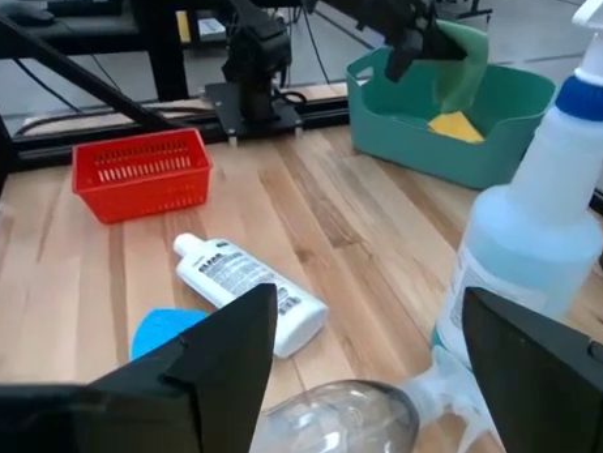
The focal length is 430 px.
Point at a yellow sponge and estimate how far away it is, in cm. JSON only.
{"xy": [456, 123], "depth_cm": 67.4}
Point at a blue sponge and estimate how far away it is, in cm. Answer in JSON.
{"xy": [166, 321], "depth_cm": 37.6}
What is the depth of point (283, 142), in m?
0.680
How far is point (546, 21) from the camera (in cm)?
461.6
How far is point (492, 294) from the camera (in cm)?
9.8
